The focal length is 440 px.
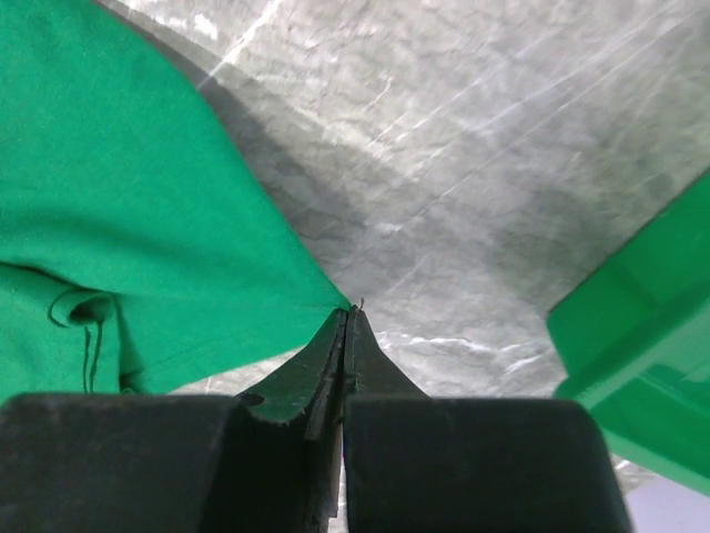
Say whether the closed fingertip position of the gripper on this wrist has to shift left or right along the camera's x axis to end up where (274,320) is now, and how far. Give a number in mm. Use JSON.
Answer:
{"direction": "left", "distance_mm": 40}

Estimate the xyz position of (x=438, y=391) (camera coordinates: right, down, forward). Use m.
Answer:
(0.046, 0.077, 0.264)

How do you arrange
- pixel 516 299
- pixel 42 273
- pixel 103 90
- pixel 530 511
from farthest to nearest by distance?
pixel 516 299 > pixel 42 273 > pixel 103 90 > pixel 530 511

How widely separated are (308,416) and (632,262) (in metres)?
0.192

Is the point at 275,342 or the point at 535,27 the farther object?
the point at 275,342

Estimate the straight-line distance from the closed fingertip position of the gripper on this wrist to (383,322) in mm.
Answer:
85

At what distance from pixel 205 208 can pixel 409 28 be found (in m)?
0.105

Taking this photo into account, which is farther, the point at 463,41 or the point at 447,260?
the point at 447,260

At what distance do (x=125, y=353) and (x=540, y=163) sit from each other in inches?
8.90

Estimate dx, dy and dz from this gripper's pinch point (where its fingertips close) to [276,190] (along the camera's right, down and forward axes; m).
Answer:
(-0.032, -0.050, 0.039)

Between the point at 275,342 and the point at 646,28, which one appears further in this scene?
the point at 275,342

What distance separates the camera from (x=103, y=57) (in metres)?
0.150

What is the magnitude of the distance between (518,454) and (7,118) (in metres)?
0.205

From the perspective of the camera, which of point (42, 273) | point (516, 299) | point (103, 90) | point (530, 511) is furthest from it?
point (516, 299)

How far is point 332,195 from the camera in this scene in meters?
0.190

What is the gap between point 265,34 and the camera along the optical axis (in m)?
0.155

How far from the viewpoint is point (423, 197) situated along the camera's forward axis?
193mm

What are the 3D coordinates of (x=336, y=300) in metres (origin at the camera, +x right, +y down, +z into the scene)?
(-0.013, 0.017, 0.209)

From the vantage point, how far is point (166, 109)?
0.160 metres

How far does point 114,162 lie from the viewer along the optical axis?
0.170 m

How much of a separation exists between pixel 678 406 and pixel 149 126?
0.319 metres

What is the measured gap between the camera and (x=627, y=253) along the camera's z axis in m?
0.205

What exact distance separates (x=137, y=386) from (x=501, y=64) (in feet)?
0.806

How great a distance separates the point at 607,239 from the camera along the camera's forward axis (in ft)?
0.685

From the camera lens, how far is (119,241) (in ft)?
0.600

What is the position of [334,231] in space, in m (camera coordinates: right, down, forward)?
(-0.013, -0.015, 0.200)

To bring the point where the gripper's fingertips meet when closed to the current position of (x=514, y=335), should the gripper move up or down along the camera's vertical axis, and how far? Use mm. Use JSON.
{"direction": "down", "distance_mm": 21}
